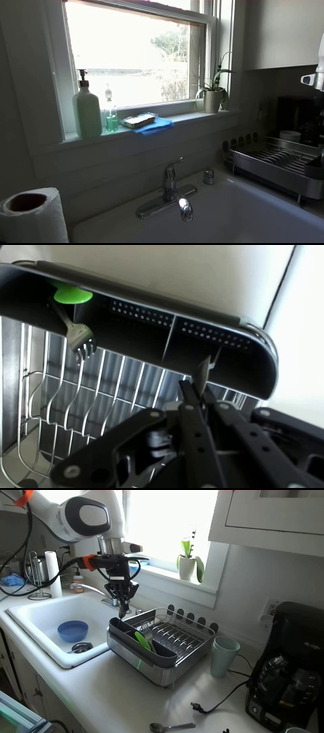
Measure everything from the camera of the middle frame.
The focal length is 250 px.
Of the metal spoon seen at (203,374) and the dark caddy seen at (139,290), the one farther from the camera is the dark caddy.
In camera coordinates, the bright green utensil seen at (71,295) has a depth of 8.7 in.
In this photo, of the point at (204,459) and the metal fork seen at (78,336), the more distant one is the metal fork seen at (78,336).
